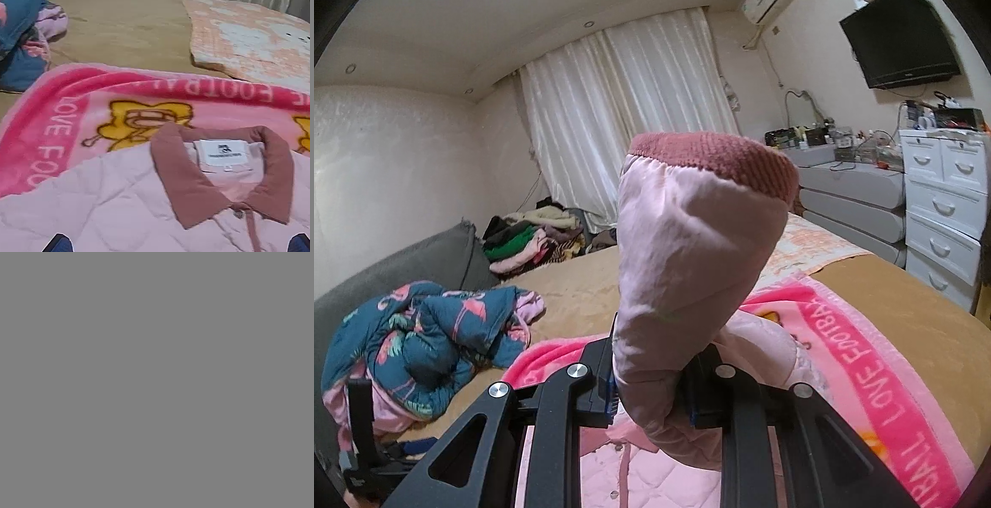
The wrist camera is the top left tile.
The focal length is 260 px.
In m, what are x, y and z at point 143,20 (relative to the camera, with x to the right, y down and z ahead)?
(-0.052, -0.424, 0.994)

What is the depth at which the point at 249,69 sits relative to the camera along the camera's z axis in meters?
0.711

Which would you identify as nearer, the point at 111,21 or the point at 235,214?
the point at 235,214

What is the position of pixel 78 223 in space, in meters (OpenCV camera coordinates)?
(-0.098, 0.119, 0.306)

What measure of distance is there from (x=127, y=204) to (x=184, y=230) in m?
0.081

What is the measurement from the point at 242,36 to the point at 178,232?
0.840 metres

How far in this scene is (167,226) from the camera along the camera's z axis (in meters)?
0.315

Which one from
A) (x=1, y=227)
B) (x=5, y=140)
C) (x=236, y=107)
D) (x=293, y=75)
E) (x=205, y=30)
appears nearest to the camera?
(x=1, y=227)

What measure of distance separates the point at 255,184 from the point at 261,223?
2.74 inches

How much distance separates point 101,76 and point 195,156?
0.300m

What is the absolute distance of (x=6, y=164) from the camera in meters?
0.415

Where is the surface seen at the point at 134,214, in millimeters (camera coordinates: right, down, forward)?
(-28, 112, 325)

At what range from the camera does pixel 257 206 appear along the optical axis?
341 millimetres

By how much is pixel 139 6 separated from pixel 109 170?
0.994 meters

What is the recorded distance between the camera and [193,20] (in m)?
1.027

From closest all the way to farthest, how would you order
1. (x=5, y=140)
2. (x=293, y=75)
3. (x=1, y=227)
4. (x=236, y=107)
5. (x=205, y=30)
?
(x=1, y=227) < (x=5, y=140) < (x=236, y=107) < (x=293, y=75) < (x=205, y=30)

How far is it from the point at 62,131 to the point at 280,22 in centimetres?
123.3

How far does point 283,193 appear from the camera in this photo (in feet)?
1.154

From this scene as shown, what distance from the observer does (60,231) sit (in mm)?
293

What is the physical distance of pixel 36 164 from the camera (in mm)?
420

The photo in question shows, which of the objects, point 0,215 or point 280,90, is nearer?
point 0,215

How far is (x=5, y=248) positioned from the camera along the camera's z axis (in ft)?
0.854
